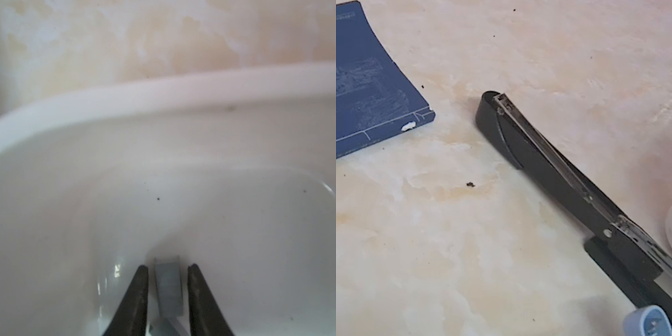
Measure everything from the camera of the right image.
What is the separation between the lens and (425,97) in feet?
1.272

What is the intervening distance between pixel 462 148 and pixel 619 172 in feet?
0.497

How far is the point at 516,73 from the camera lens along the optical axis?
18.36 inches

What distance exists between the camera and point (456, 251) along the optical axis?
0.991ft

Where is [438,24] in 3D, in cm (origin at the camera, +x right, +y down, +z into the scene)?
(-7.4, -14.3, 46.7)

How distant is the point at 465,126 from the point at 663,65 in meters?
0.329

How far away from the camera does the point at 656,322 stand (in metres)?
0.288

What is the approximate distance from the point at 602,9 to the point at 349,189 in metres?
0.476

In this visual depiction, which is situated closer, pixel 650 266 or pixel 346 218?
pixel 346 218

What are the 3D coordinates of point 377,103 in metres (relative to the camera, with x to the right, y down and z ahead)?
(-0.104, -0.048, 0.343)

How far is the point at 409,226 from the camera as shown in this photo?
299 millimetres

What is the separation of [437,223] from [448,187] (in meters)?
0.033

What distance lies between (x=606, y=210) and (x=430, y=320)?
156 millimetres

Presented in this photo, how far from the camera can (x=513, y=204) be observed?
35.2 centimetres

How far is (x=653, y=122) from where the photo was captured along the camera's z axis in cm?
50.9

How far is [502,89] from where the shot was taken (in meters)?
0.439

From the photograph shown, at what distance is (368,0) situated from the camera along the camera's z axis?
0.445 metres

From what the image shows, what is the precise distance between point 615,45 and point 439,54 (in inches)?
10.05

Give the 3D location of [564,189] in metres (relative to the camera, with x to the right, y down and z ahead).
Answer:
(0.042, 0.015, 0.355)
